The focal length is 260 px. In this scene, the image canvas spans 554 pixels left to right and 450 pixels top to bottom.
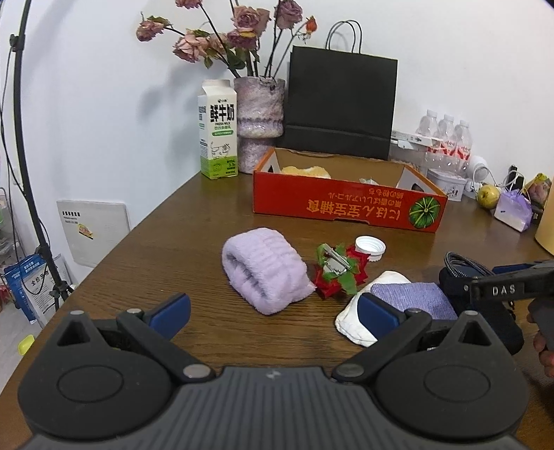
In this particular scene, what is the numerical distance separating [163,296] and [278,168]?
1.402 feet

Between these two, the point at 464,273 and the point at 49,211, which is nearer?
the point at 464,273

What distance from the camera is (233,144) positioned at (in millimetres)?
583

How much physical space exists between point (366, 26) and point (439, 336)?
0.762 metres

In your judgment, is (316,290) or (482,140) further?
(482,140)

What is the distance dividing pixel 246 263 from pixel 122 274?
0.523 ft

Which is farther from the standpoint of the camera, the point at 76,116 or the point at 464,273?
the point at 76,116

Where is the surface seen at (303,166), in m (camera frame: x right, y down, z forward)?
(0.063, -0.137, 0.604)

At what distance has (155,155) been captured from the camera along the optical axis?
747 mm

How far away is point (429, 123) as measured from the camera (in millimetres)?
608

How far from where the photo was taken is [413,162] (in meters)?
0.597

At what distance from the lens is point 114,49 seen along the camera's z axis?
585 mm

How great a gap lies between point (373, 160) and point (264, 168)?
10.81 inches

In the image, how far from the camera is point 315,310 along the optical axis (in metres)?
0.240

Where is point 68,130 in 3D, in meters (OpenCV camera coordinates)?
(-0.791, -0.364, 0.710)

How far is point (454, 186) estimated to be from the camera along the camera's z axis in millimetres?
570

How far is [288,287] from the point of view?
0.726 feet

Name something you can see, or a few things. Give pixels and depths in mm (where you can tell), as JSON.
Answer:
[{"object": "lilac fuzzy band", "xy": [265, 274]}, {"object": "black paper bag", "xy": [340, 102], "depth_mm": 544}, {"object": "red cardboard box", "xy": [346, 204], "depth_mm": 398}, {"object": "coiled braided cable", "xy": [465, 270]}, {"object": "red flower clip", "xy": [337, 270], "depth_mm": 246}, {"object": "milk carton", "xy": [218, 130], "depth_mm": 549}]
